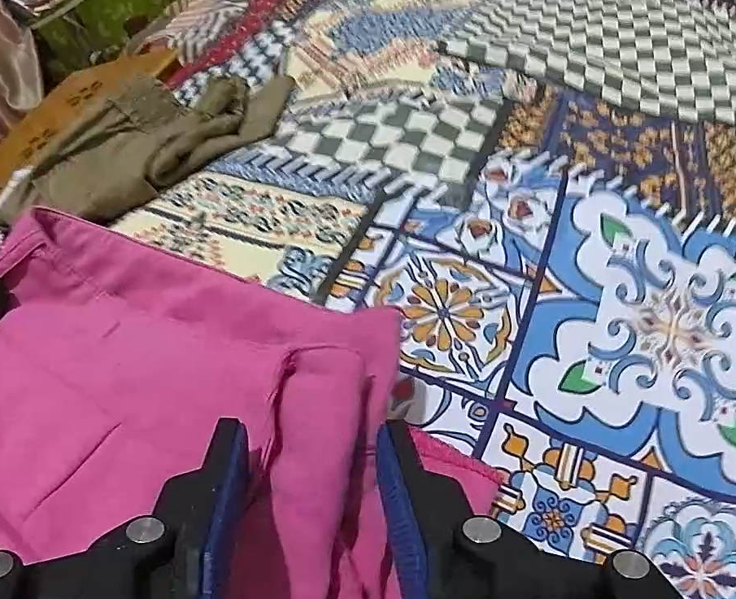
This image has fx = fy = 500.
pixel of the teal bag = not in view
the pants at (x=95, y=394) vs the spot at pixel (x=122, y=279) farther = the spot at pixel (x=122, y=279)
lens-to-spot at pixel (x=668, y=276) distance = 202mm
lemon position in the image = no lemon visible
